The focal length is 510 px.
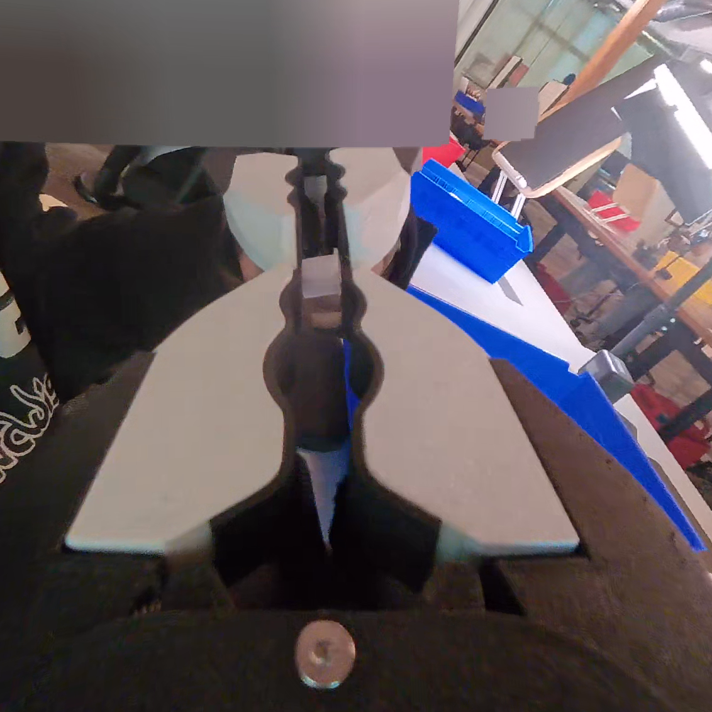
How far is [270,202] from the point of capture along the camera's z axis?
15.9 cm

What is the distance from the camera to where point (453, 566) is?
6.6 cm

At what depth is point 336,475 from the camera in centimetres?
41.9

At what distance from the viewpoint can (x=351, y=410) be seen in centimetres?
45.2

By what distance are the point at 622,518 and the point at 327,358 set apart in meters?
0.420

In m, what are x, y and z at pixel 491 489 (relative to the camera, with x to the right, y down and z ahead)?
(0.018, 0.018, 0.075)

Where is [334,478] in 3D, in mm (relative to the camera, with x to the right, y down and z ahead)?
(-20, 96, 417)

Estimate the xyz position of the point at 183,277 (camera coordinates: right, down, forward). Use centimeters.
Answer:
(-11.6, -5.3, 32.4)

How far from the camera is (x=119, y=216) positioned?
0.335 metres

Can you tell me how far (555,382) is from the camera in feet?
1.978

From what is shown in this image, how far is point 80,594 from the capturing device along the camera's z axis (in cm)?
5.9

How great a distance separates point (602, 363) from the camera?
839 mm

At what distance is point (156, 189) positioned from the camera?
1.082 m

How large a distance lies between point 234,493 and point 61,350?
34.5 cm
